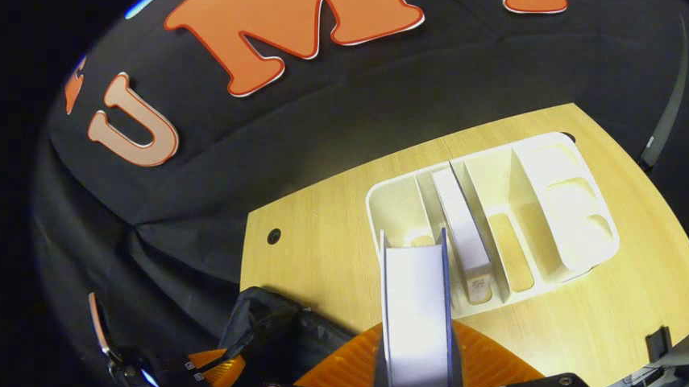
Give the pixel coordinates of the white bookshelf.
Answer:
(496,222)

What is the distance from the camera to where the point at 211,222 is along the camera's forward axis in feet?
2.450

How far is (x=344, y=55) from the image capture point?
38.3 cm

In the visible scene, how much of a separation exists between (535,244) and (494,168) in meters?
0.161

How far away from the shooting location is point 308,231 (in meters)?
0.665

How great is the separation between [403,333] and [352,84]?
1.507 ft

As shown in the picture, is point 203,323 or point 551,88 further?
point 203,323

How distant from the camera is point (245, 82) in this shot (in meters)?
0.405

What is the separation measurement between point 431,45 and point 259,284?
2.411 feet

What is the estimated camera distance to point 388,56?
388 millimetres

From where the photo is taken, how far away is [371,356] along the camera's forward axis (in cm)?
10.0

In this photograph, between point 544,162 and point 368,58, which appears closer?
point 544,162

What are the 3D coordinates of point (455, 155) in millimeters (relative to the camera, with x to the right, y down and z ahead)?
(258, -107, 570)

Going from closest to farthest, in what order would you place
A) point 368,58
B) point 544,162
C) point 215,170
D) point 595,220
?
point 595,220 → point 544,162 → point 368,58 → point 215,170

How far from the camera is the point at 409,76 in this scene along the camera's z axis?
1.422 ft

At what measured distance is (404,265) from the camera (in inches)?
4.74

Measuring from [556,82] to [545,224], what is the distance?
0.434 metres

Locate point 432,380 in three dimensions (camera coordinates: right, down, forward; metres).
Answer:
(0.035, 0.099, 0.086)
